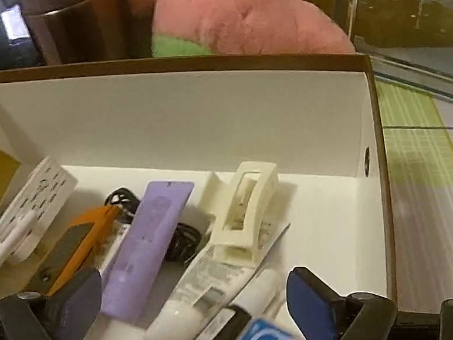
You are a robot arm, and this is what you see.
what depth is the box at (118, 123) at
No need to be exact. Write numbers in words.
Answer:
three hundred sixty-nine millimetres
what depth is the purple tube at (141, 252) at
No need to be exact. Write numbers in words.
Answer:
two hundred ninety-seven millimetres
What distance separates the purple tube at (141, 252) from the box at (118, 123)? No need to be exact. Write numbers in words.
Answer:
one hundred twenty-four millimetres
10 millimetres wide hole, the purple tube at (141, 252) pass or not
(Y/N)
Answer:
N
